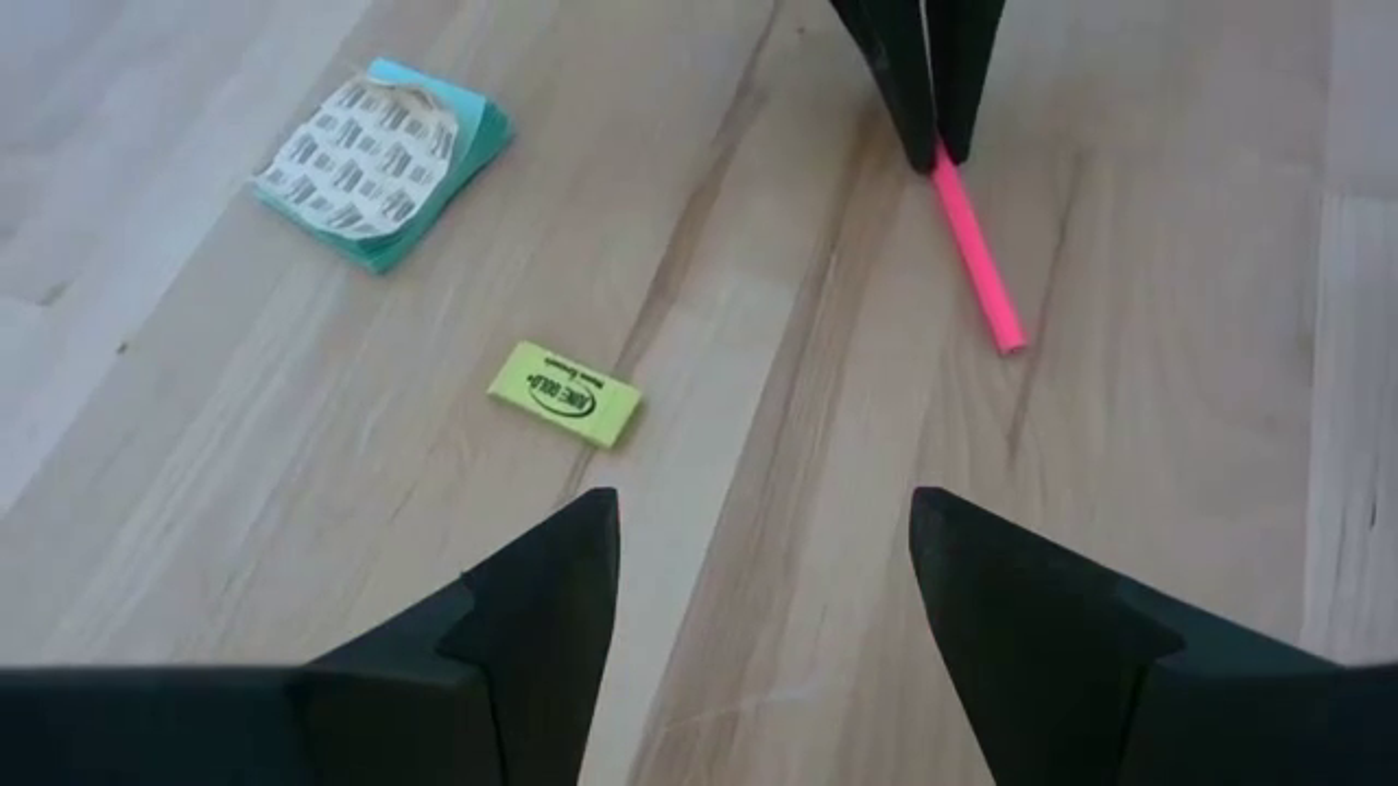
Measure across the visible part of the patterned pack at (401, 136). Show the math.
Real size ≈ 7.6 cm
Endpoints: (313, 233), (450, 83)
Size in pixels = √((450 − 313)² + (233 − 83)²) = 203 px
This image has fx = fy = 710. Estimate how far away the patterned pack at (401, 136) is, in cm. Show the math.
Depth = focal length × real size ÷ size in pixels = 710 × 7.6 ÷ 203 = 26.6 cm
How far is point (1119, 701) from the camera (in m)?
0.061
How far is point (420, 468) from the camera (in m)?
0.222
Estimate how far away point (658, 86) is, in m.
0.271
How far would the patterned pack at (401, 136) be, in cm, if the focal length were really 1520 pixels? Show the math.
Depth = focal length × real size ÷ size in pixels = 1520 × 7.6 ÷ 203 = 56.9 cm
